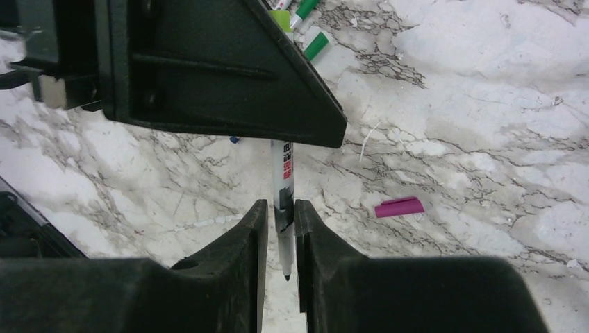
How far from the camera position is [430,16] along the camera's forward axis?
269 millimetres

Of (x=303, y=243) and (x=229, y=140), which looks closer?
(x=303, y=243)

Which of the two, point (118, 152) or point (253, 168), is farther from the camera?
point (118, 152)

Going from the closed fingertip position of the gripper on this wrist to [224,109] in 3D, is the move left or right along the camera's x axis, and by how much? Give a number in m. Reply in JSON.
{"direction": "left", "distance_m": 0.020}

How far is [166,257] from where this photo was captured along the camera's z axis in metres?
0.349

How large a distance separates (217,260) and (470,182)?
10.01 inches

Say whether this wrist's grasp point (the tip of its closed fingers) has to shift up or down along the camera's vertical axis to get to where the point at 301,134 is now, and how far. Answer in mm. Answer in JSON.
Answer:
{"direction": "up", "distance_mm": 32}

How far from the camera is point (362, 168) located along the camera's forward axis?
28.7cm

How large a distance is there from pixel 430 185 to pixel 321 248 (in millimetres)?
218

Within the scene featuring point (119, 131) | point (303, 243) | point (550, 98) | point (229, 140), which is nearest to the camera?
point (303, 243)

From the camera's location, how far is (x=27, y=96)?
409 mm

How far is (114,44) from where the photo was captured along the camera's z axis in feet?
0.295

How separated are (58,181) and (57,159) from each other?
0.029 m

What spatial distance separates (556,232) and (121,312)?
0.318 meters

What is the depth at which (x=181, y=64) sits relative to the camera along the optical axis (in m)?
0.099

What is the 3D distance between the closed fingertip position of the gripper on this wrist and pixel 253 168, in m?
0.174

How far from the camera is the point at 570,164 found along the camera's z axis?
9.52 inches

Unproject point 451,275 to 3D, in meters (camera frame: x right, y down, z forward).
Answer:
(0.017, 0.012, 0.033)

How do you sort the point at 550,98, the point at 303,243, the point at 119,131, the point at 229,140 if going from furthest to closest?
the point at 119,131, the point at 229,140, the point at 550,98, the point at 303,243

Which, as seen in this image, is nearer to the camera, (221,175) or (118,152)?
(221,175)

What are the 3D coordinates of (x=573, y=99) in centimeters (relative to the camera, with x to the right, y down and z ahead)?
(22.4, -5.6, 24.1)

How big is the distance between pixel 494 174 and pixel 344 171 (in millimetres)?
129

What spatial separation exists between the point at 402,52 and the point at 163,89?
0.236 meters

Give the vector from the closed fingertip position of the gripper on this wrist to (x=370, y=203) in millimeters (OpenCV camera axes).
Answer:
(77, 15, 136)

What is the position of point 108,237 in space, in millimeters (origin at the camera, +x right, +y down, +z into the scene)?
(-235, 86, 372)

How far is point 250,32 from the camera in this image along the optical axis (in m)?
0.102

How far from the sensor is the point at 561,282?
0.801 ft
